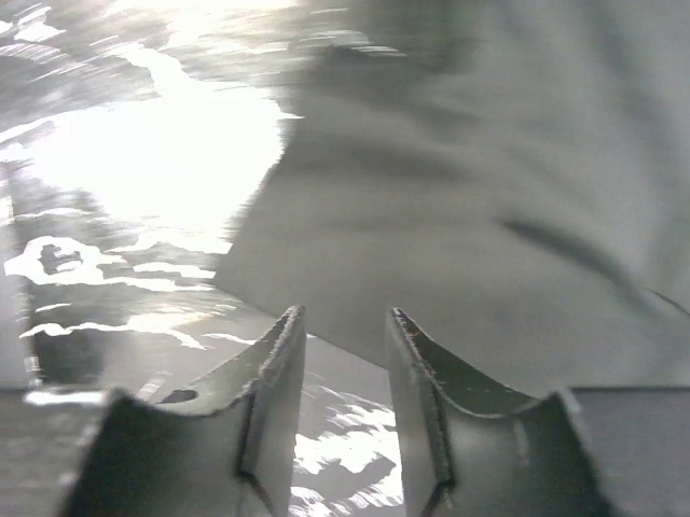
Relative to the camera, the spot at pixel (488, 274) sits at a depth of 9.4 inches.
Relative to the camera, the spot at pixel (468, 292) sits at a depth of 9.4 inches.
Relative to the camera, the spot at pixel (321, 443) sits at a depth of 10.2 inches.
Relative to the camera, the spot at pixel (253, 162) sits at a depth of 8.2 inches.
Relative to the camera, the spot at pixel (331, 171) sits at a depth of 8.4 inches.
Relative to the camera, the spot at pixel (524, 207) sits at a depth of 9.0 inches.
